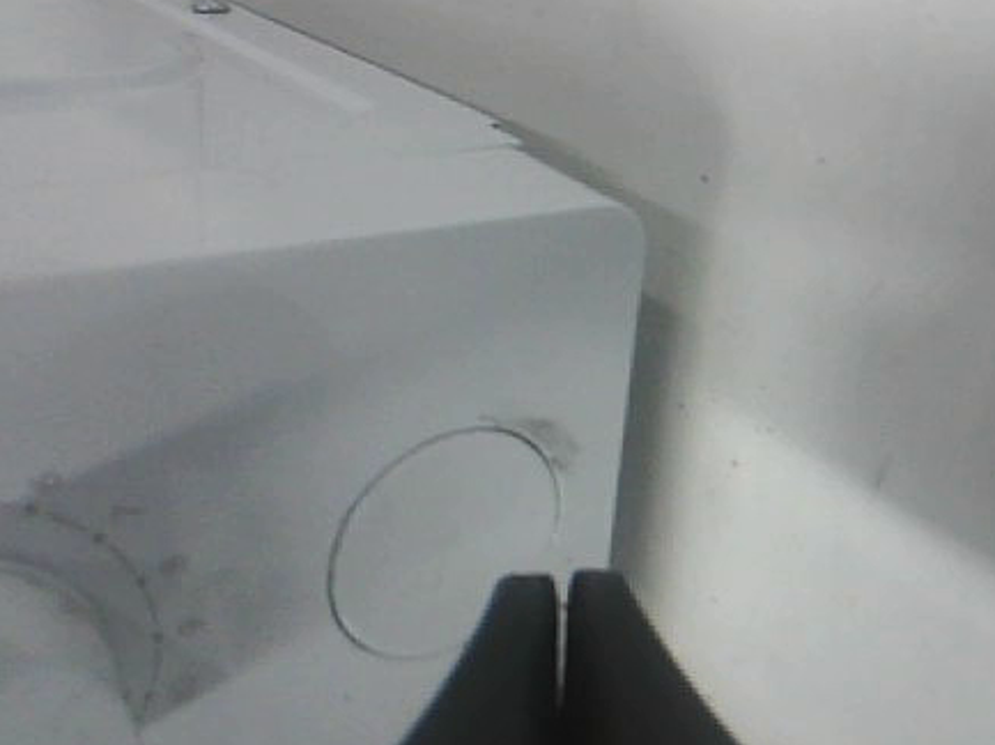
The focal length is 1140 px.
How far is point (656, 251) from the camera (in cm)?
18.4
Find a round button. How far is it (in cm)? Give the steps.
Position in the image: (460, 513)
Edges: (344, 628), (537, 451)
Apparent span = sqrt((537 - 344)^2 + (628 - 451)^2) = 262 px
Actual span ≈ 3.5 cm
Depth = focal length * actual span / apparent span = 1140 * 3.5 / 262 = 15.2 cm
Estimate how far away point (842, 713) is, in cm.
16.4
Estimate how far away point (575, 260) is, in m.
0.152
